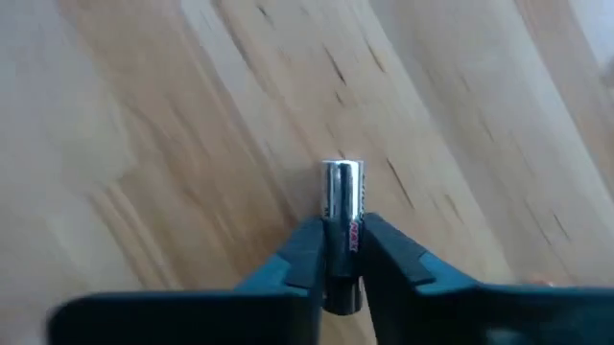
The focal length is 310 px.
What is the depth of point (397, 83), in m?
0.099
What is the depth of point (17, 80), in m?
0.096
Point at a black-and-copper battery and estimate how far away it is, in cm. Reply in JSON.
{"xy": [342, 171], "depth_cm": 9.2}
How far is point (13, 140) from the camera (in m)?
0.098
